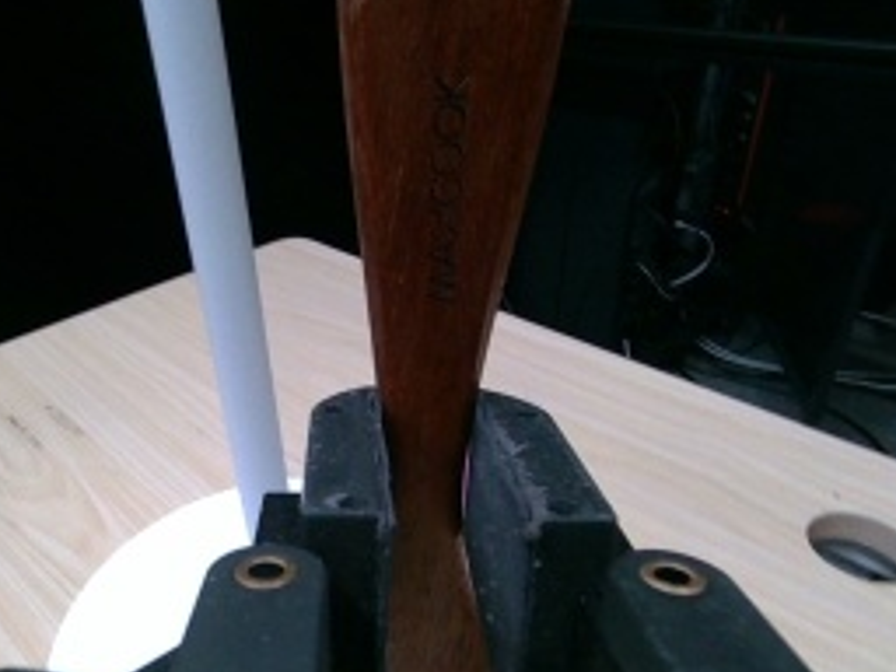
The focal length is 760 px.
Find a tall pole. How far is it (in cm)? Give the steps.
Position in the image: (211, 239)
Edges: (190, 256), (249, 246)
Span in the image = √((249 - 190)² + (256 - 246)²) = 60 px
Actual span ≈ 1.9 cm
Distance from the camera = focal length · actual span / span in the image = 760 · 1.9 / 60 = 24.1 cm
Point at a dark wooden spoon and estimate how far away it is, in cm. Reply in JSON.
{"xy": [449, 222], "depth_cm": 8.0}
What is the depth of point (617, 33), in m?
1.055
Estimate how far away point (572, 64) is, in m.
1.255
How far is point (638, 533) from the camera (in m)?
0.385
